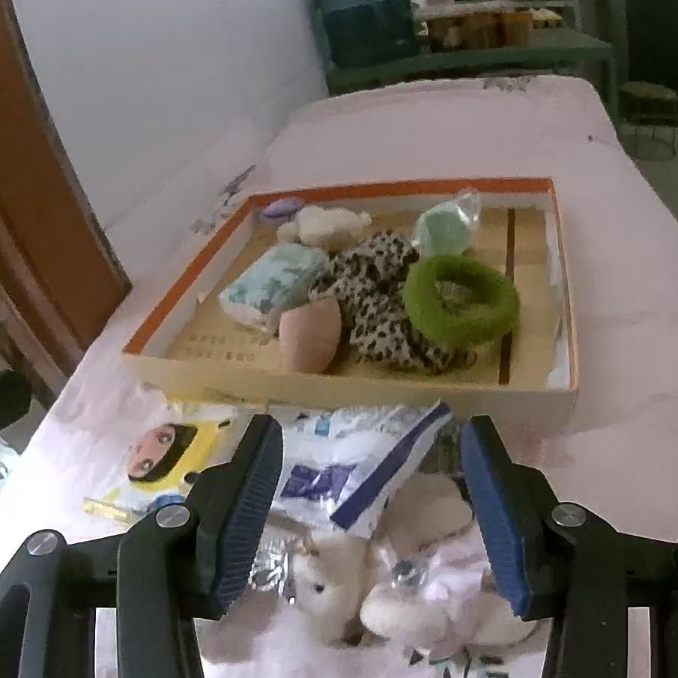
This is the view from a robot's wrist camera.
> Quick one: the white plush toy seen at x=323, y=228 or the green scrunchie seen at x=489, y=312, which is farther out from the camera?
That's the white plush toy.
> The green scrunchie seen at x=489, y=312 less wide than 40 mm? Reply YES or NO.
NO
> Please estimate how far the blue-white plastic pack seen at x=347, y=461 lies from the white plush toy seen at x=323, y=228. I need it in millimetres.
About 213 mm apart.
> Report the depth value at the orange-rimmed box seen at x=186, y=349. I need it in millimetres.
Roughly 336 mm.
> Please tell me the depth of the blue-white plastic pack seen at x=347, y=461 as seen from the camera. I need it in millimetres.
184 mm or so.
